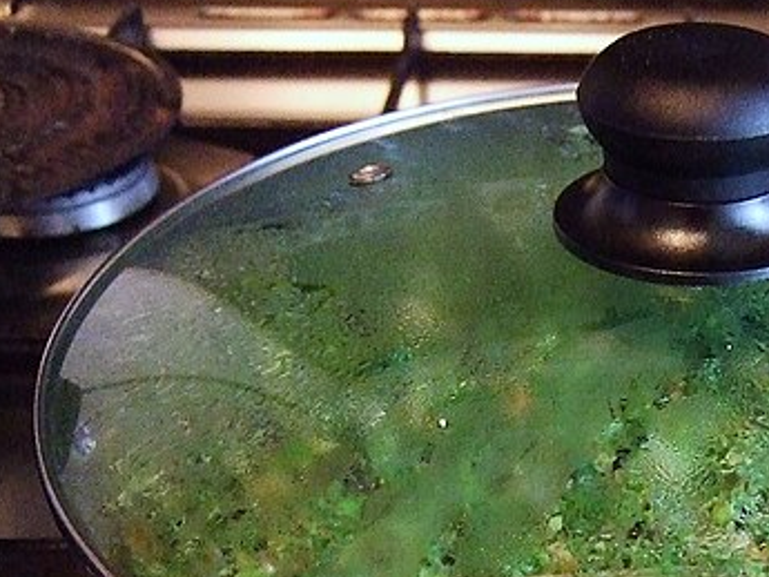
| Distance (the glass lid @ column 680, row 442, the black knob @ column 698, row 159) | 6.3 centimeters |
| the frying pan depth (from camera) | 50.5 centimeters |
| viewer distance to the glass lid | 47.9 centimeters |
